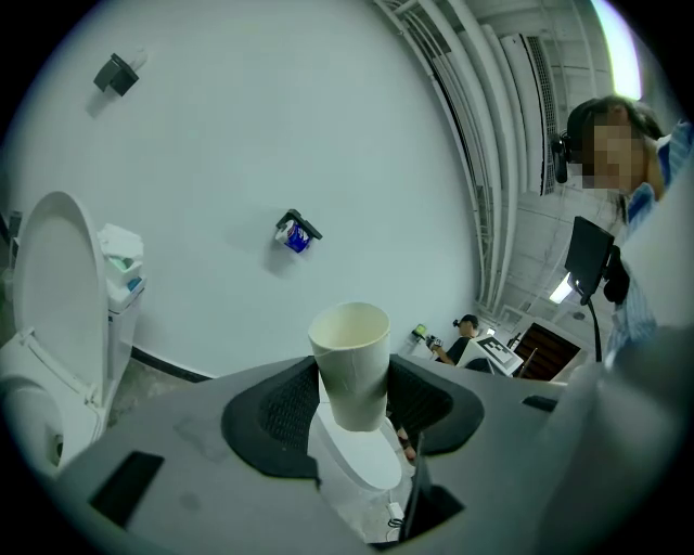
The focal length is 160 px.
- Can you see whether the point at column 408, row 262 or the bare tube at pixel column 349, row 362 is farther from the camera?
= point at column 408, row 262
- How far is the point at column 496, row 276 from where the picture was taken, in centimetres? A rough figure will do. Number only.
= 219
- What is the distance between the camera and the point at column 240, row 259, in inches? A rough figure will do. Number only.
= 25
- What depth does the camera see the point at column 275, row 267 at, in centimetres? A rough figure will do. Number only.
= 73
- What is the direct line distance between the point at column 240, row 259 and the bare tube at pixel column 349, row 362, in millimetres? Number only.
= 733
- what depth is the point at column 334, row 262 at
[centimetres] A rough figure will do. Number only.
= 89
